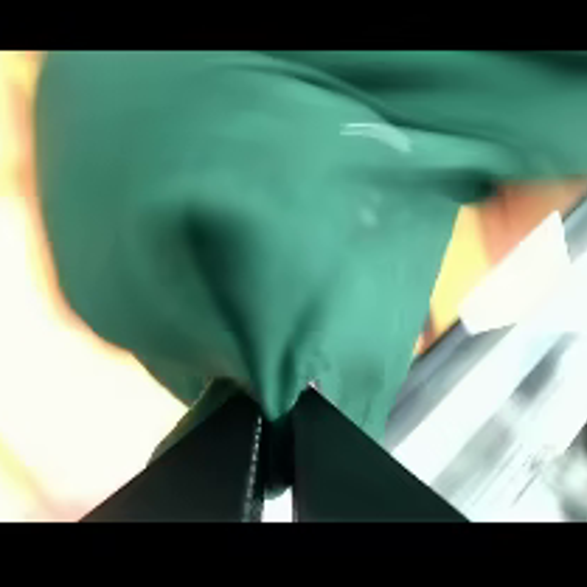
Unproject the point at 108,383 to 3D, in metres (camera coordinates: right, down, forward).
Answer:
(-0.096, 0.047, 0.348)

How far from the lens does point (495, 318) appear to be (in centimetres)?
56.0

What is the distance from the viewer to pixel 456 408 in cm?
52.2

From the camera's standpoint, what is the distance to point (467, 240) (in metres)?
0.534

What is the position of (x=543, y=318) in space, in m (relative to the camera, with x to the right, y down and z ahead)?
(0.216, 0.022, 0.589)

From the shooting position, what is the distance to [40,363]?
32.6cm

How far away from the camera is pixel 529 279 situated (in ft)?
1.927

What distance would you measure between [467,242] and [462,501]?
20.4 cm

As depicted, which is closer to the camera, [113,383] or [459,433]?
[113,383]

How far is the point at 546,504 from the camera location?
582mm

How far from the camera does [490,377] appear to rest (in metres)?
0.546

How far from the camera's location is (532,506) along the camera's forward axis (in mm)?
563

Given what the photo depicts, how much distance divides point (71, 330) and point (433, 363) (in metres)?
0.289

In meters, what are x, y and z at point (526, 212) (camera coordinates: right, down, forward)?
(0.198, -0.069, 0.581)

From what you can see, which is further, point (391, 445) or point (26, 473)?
point (391, 445)

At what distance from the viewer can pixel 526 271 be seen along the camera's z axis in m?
0.584

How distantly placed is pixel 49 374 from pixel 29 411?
0.020 meters

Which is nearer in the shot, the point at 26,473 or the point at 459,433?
the point at 26,473

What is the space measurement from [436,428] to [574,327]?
0.200 m

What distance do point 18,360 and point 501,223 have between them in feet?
1.301
